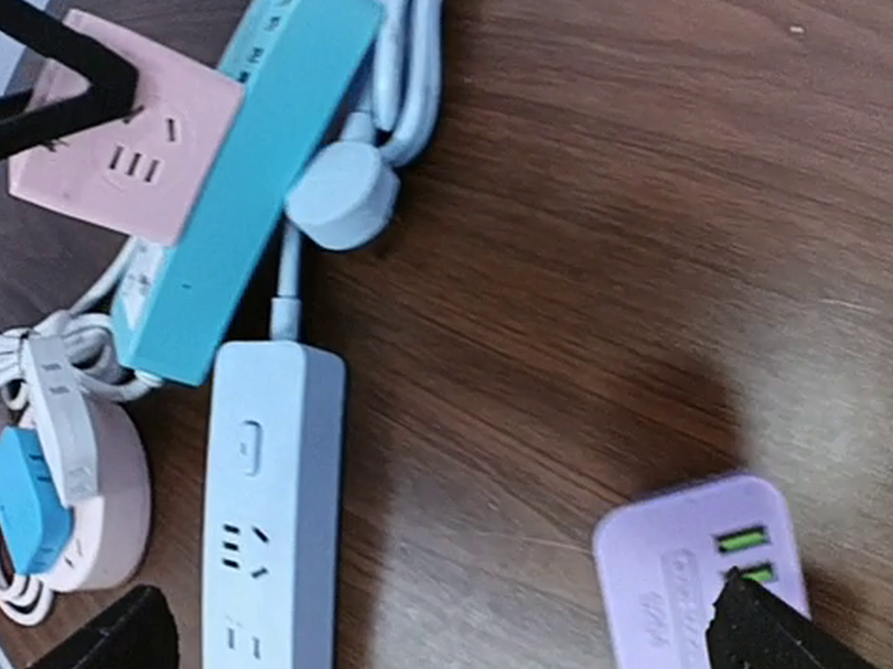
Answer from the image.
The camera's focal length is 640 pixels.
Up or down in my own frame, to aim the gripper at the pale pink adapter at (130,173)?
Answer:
up
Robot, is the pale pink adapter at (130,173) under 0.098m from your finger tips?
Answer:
no
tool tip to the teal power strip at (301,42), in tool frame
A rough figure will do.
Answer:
left: 0.05m, up: 0.08m, forward: 0.15m
